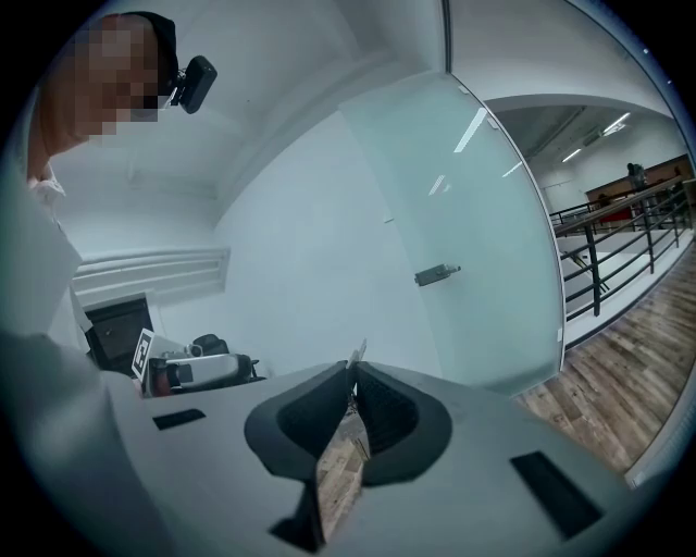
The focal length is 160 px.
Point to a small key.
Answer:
(358, 353)

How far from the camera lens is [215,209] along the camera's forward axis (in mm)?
1891

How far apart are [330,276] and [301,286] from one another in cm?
27.2

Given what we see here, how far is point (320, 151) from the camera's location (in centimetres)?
106.6

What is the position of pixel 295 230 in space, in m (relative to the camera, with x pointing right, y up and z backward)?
(-0.421, 0.372, -1.210)

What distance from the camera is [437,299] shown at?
2.645ft

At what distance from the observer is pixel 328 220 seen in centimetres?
107.4

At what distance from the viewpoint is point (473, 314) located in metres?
0.733

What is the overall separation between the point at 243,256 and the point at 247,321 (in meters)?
0.720

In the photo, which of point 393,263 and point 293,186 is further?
point 293,186

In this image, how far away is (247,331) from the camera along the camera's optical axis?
164.2cm

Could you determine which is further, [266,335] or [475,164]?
[266,335]

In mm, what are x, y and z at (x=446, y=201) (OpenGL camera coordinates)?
(502, 395, -733)

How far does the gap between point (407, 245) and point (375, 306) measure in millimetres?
396

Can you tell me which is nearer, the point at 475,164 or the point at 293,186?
the point at 475,164

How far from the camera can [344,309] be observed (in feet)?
3.496

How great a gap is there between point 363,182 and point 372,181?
5.8 centimetres

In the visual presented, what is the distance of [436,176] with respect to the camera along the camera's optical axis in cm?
73.3
